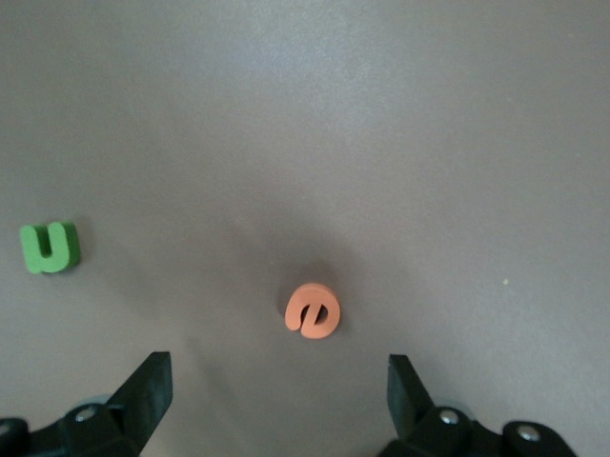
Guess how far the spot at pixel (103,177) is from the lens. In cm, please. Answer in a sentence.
Looking through the camera, the spot at pixel (103,177) is about 18.0 cm away.
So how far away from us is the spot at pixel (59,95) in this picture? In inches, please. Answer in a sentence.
Along the camera's viewing axis, the spot at pixel (59,95) is 6.9 in out.
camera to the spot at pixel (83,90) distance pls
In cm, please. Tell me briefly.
The spot at pixel (83,90) sits 17.5 cm from the camera.
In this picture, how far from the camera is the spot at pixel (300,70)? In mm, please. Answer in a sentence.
The camera sees the spot at pixel (300,70) at a depth of 169 mm.
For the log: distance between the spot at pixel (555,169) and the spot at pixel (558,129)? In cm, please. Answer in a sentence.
The direct distance between the spot at pixel (555,169) and the spot at pixel (558,129) works out to 1.8 cm.
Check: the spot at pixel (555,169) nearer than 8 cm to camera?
no
